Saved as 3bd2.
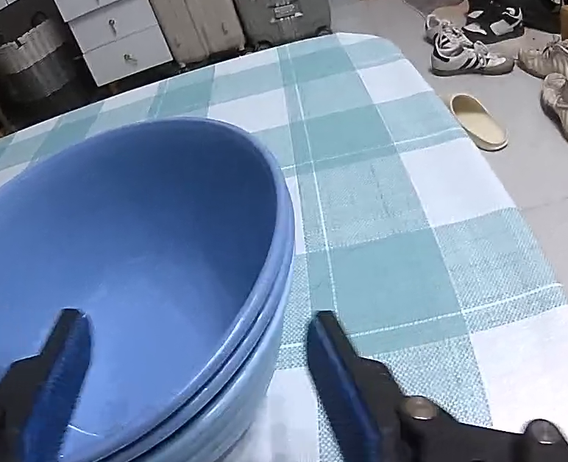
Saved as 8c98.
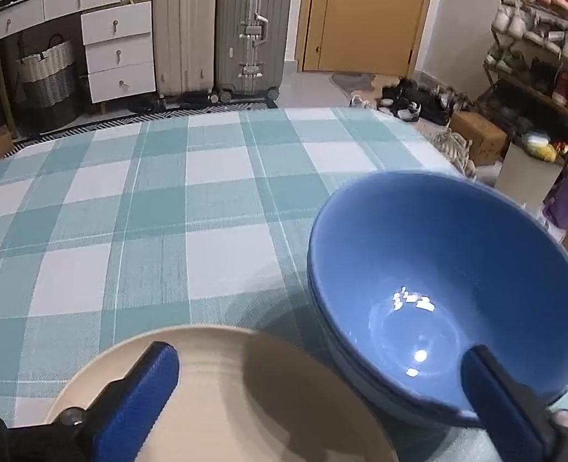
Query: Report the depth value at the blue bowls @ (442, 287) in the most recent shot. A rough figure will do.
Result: I'd say 271 millimetres.
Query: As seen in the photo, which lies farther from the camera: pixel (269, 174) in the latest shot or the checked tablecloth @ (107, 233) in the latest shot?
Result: Pixel (269, 174) in the latest shot is farther.
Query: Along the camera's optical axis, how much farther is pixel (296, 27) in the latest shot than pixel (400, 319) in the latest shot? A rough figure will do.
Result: Around 2019 millimetres deeper.
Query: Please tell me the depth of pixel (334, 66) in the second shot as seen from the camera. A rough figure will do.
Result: 2573 millimetres.
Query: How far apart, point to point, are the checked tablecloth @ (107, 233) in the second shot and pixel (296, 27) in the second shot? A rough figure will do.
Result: That's roughly 2508 millimetres.
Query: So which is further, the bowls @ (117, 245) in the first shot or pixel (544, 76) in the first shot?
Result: Looks like pixel (544, 76) in the first shot.
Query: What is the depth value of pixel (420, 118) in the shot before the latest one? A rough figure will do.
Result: It's about 376 millimetres away.
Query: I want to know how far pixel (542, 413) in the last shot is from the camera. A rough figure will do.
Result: I'd estimate 60 millimetres.
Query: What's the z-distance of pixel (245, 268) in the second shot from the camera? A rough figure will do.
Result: Maybe 328 millimetres.
